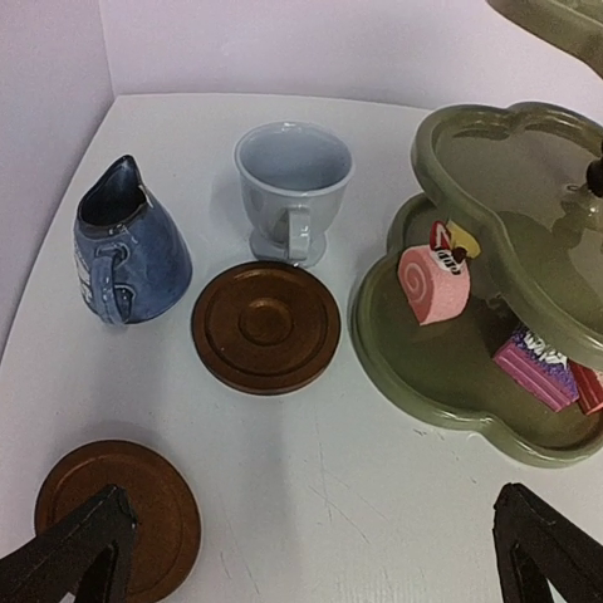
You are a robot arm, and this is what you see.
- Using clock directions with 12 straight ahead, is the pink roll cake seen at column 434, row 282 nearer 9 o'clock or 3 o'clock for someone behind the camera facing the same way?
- 3 o'clock.
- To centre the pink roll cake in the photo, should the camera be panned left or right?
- Right.
